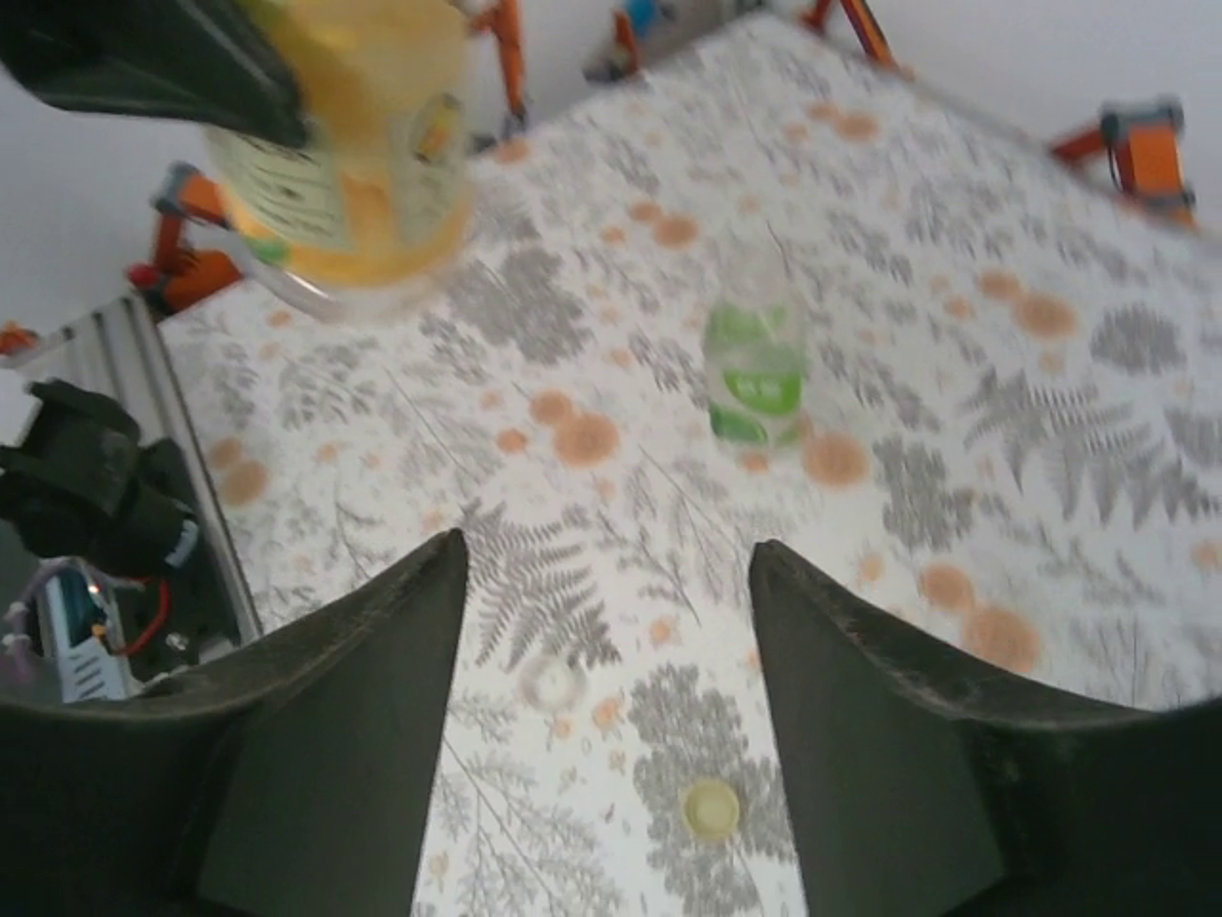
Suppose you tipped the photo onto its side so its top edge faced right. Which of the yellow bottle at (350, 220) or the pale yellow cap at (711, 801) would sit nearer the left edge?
the pale yellow cap

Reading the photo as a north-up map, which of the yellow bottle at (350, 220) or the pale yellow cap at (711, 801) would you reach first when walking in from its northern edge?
the yellow bottle

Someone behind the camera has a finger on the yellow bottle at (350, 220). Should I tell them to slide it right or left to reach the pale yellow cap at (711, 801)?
right

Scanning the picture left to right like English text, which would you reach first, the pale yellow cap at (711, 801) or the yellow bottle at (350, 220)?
the yellow bottle

